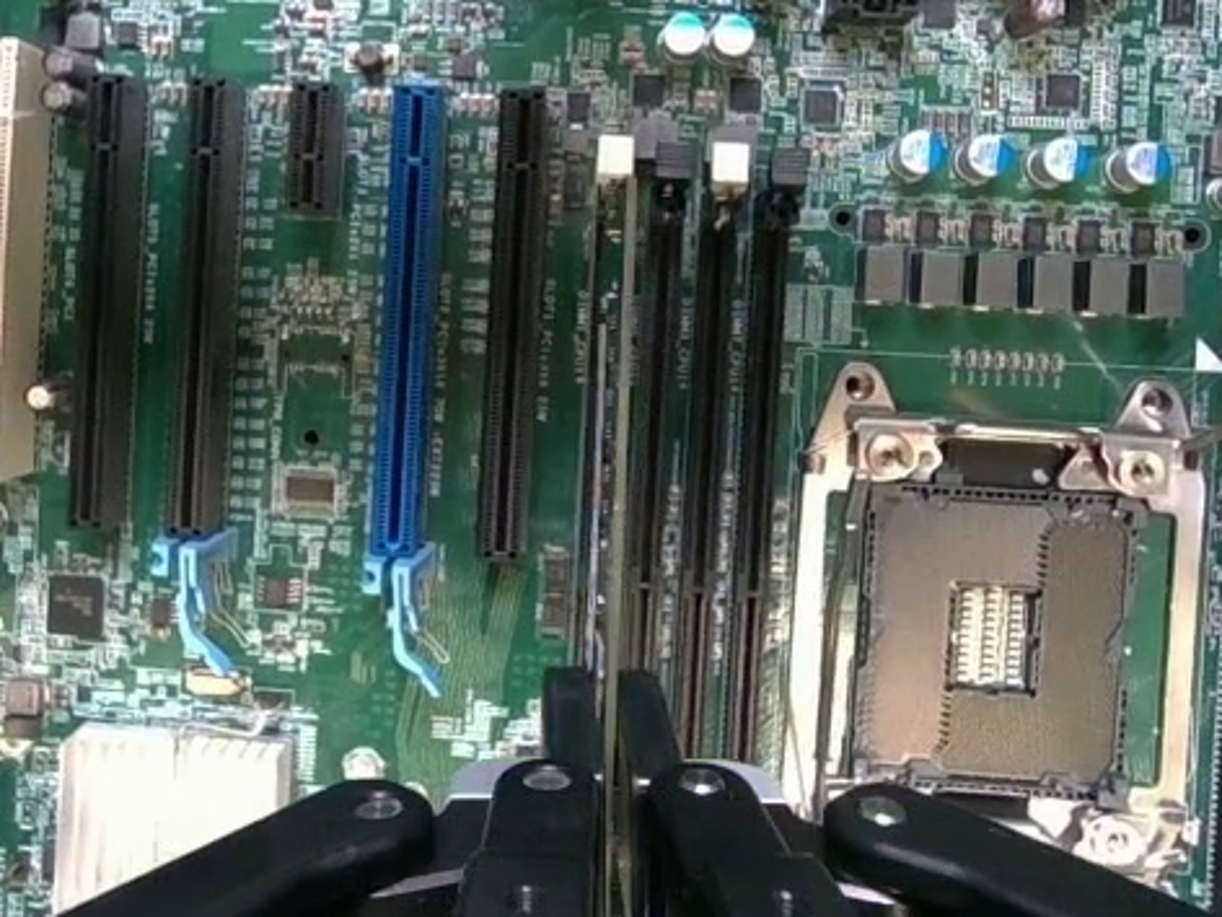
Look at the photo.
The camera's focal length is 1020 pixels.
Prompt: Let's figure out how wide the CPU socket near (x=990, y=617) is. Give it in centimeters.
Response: approximately 4.9cm

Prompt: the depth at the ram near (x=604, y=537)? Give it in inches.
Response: approximately 7.9in

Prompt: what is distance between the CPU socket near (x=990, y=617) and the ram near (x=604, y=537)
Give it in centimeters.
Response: approximately 7.6cm

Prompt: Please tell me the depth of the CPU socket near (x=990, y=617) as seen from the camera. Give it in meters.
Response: approximately 0.196m

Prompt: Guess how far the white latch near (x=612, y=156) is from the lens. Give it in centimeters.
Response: approximately 18.3cm

